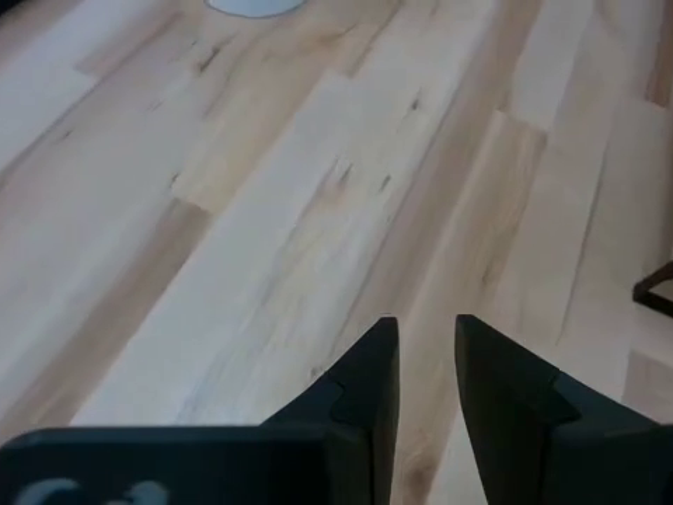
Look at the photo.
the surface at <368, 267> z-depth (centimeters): 27.8
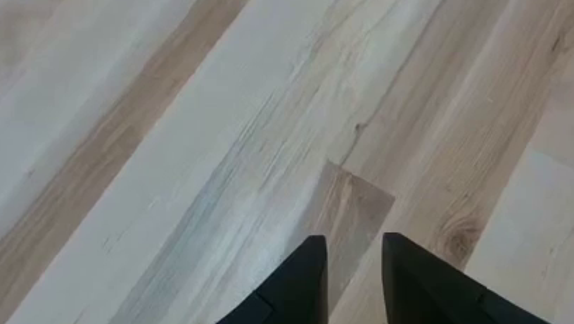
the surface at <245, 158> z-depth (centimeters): 24.1
